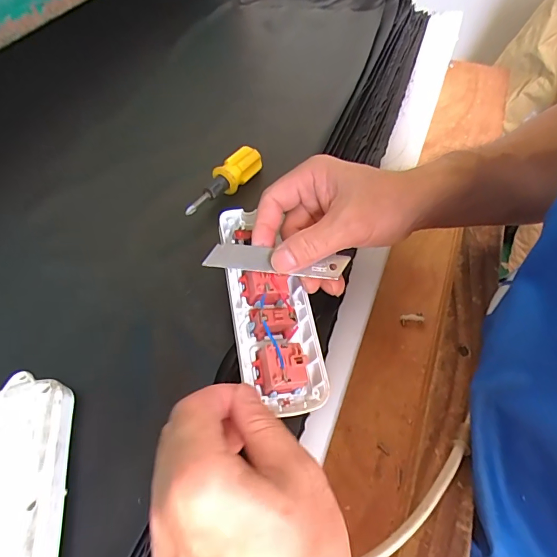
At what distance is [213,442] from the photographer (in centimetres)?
17.0

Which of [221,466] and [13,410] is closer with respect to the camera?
[221,466]

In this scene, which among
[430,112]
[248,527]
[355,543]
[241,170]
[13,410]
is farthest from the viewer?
[430,112]

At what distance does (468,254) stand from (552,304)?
147 mm

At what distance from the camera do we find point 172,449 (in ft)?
0.557

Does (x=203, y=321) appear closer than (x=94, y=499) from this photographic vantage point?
No

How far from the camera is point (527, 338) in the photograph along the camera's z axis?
0.776ft

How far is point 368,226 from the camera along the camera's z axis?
0.266m

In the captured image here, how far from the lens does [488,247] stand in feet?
1.230

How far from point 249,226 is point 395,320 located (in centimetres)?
16.3

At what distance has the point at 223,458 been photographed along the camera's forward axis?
16.3 cm

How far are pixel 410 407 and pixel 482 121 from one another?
464 mm

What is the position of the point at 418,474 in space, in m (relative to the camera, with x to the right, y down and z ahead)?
(0.089, 0.125, 0.256)

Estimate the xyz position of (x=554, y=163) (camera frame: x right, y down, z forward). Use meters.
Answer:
(0.218, -0.091, 0.316)

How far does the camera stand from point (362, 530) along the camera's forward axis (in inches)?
10.67

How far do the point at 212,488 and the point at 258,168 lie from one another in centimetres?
29.9

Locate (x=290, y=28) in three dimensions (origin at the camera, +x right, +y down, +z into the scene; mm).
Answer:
(18, -382, 612)

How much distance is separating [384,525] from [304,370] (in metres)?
0.122

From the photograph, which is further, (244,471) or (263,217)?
(263,217)

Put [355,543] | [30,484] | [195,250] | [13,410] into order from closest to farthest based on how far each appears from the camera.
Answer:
[30,484] < [13,410] < [355,543] < [195,250]

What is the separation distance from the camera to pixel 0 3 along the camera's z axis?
453mm

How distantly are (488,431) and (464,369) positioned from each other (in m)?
0.059

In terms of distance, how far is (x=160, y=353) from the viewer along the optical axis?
0.905 ft
